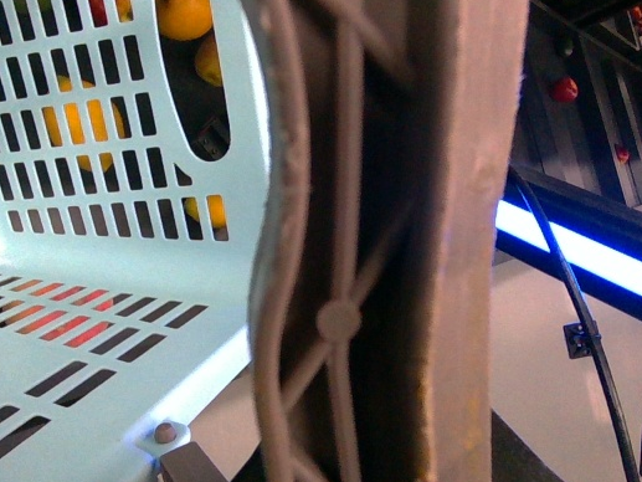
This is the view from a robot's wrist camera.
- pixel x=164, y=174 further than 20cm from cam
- yes
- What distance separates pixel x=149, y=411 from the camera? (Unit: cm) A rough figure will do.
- 18cm
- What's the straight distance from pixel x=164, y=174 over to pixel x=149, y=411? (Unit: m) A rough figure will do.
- 0.14m
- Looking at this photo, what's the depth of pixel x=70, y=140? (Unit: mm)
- 281mm
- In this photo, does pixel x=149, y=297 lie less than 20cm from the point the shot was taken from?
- no
